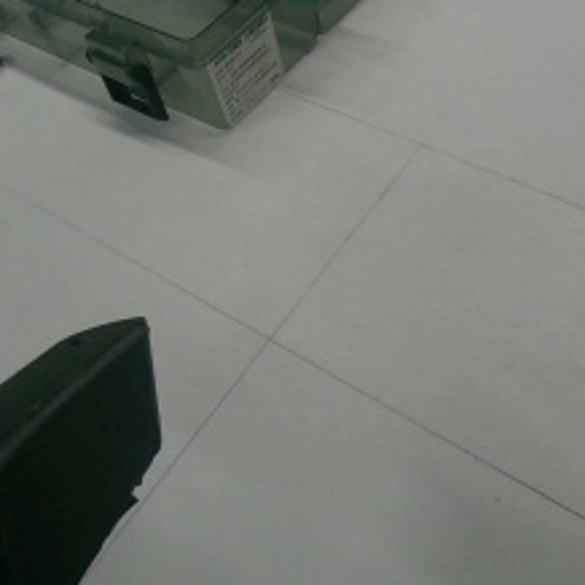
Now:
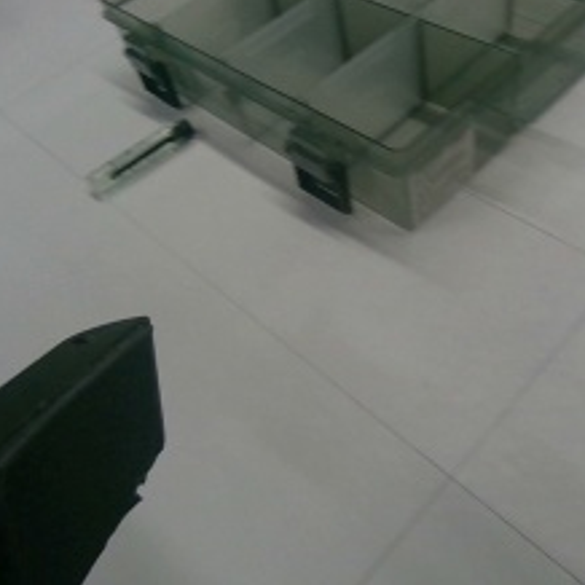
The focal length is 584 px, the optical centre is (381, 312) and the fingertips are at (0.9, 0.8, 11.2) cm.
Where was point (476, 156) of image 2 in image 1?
[283, 54]
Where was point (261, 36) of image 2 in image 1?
out of view
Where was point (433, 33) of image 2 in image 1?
out of view
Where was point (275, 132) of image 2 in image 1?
[81, 47]
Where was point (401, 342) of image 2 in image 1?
[220, 230]
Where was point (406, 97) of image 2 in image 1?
[213, 2]
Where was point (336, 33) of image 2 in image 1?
out of view
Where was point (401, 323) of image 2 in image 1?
[219, 213]
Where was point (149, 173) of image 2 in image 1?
out of view
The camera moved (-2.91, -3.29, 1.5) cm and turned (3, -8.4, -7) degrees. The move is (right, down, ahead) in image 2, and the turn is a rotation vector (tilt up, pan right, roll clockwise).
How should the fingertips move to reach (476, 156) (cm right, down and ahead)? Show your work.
Same point in image 1: (283, 54)
Lens distortion: small
Without the rotation = (283, 54) rotated by (-3, 8.4, 7) degrees = (400, 88)
Parallax in x = 400 - 476 = -76 px
Pixels from centre = 400 - 381 = 19 px
Depth = (focal length * move right - pixels from centre * move ahead) / parallax = (584 * (-2.91) - 19 * 1.5) / (-76) = (-1699.44 - 28.5) / (-76) = -1727.94 / (-76) = 22.7 cm
Right of the camera = (x - centre x) * depth / focal length = (476 - 381) * 22.7 / 584 = 3.7 cm
Down from the camera = (y - centre y) * depth / focal length = (156 - 312) * 22.7 / 584 = -6.1 cm
From the fingertips = (right, down, depth) - fingertips = (3.7, -6.1, 22.7) - (0.9, 0.8, 11.2) = (2.8, -6.9, 11.5) cm
Between the fingers? no
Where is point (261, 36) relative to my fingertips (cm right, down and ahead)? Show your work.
Same point in image 1: out of view, so can't triangulate
Depth by eye ~ 23.5 cm
Right of the camera = (x - centre x) * depth / focal length = (261 - 381) * 23.5 / 584 = -4.8 cm
Down from the camera = (y - centre y) * depth / focal length = (36 - 312) * 23.5 / 584 = -11.1 cm
From the fingertips = (right, down, depth) - fingertips = (-4.8, -11.1, 23.5) - (0.9, 0.8, 11.2) = (-5.7, -11.9, 12.3) cm
Between the fingers? no
